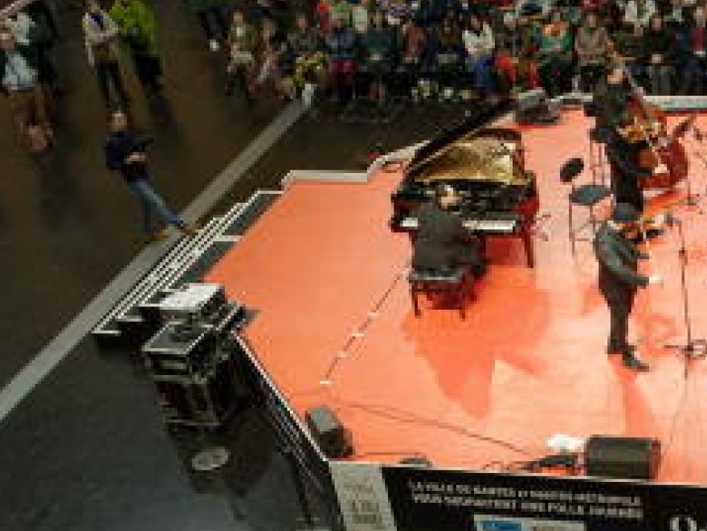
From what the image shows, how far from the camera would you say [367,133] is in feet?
56.7

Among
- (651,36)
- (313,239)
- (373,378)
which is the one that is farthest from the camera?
(651,36)

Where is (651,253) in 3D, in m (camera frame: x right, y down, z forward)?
(2.76, -0.11, 12.56)

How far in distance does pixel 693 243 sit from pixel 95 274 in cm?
618

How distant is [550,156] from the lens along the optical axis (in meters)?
15.0

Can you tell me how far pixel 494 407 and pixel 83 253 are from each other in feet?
20.0

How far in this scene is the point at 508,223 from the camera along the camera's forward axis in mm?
12269

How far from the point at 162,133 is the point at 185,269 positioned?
5.01m

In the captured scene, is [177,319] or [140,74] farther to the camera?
[140,74]

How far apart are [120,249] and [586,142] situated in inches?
206

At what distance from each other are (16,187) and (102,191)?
1.30 m

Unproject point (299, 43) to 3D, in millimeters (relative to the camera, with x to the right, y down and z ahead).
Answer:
(-722, -2989, 18619)

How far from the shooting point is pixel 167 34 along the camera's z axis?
22.3m

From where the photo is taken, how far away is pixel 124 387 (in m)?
12.4

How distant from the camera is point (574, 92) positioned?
16.6m

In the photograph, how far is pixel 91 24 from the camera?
18.6 meters

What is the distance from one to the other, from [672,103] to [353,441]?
697 cm

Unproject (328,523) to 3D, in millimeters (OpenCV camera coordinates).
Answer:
(-184, 1905, 10219)

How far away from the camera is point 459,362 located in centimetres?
1141

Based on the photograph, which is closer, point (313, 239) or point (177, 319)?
point (177, 319)

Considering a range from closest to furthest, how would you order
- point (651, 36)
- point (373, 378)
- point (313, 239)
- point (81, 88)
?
point (373, 378) → point (313, 239) → point (651, 36) → point (81, 88)

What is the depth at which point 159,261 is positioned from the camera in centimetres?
1458

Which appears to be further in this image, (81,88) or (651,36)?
(81,88)
